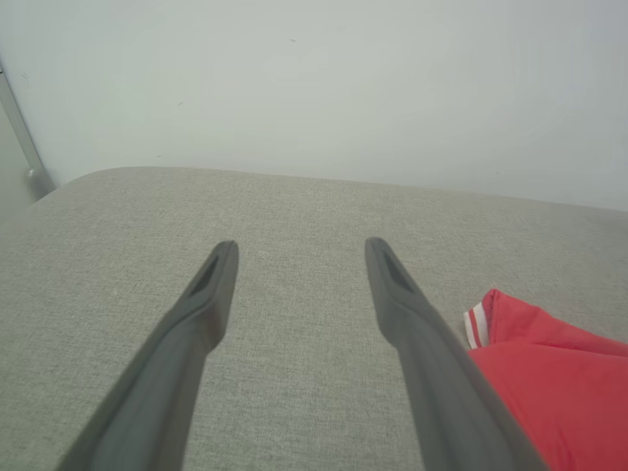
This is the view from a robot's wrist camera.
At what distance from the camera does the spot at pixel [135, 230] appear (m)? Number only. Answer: 0.334
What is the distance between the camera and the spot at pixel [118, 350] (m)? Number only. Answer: 0.223
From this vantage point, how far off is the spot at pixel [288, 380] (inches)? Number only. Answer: 8.3
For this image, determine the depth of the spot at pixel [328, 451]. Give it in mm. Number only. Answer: 182
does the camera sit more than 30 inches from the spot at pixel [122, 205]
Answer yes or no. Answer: no
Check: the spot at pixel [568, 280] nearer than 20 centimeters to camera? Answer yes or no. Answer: no
